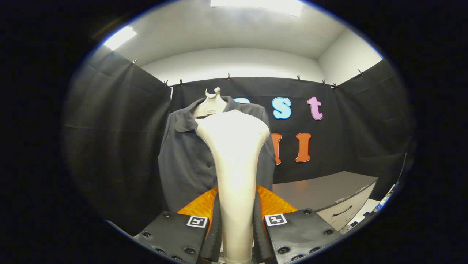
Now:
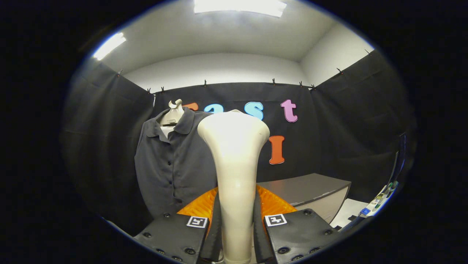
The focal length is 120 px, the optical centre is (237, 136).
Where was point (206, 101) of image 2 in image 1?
[231, 94]
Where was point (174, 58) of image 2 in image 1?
[190, 52]
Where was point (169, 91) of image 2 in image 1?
[189, 84]
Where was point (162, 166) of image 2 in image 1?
[197, 167]
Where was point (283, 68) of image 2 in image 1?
[303, 65]
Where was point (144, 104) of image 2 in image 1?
[160, 97]
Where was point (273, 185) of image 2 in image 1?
[312, 185]
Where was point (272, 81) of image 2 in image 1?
[297, 78]
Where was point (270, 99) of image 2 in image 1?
[297, 96]
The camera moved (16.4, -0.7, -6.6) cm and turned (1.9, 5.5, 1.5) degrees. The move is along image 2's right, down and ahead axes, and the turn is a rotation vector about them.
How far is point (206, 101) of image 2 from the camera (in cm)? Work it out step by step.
Same point in image 1: (231, 94)
Lens distortion: too large to triangulate
Depth by eye ≈ 129.5 cm
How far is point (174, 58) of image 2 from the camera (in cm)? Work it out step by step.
Same point in image 1: (190, 52)
Lens distortion: too large to triangulate
Depth by eye ≈ 192.8 cm
